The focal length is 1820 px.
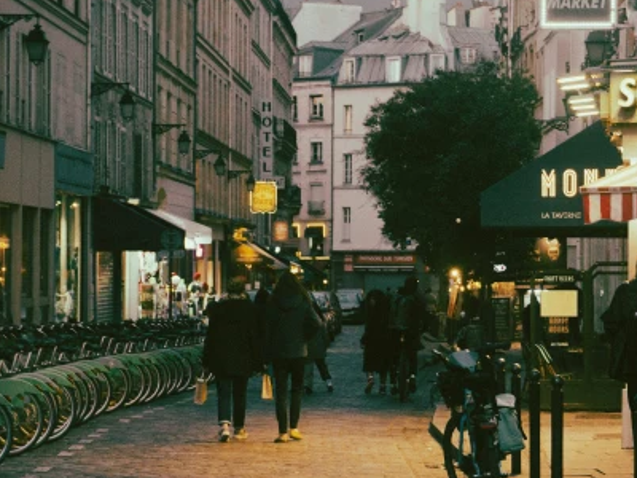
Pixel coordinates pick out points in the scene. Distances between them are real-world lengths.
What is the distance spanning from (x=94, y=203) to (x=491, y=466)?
34356 millimetres

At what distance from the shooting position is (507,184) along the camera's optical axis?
23.9 meters

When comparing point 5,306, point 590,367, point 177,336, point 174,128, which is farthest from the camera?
point 174,128

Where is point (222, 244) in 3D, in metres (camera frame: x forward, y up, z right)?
(76.01, -0.23, -4.03)

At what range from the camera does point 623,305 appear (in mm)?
14168

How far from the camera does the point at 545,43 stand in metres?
52.5

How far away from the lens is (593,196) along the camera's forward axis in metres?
16.6

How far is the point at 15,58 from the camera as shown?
37.7 m

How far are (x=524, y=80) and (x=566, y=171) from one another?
117ft

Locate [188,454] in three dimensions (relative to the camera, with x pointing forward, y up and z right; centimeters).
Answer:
(1762, -210, -126)

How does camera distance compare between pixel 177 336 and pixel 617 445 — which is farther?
pixel 177 336

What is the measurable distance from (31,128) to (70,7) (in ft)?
17.4

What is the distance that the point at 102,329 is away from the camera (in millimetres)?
25682

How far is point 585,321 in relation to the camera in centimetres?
2267

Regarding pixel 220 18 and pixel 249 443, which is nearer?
pixel 249 443

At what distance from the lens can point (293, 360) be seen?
19396mm

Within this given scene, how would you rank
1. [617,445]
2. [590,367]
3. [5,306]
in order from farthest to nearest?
[5,306], [590,367], [617,445]

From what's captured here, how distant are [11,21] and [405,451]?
19294 millimetres

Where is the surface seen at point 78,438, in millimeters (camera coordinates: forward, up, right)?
(19137, -2109, -2529)

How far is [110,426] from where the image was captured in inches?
829

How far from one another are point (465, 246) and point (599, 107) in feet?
72.8

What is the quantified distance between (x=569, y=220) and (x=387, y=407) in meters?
4.64

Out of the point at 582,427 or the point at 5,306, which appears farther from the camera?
the point at 5,306
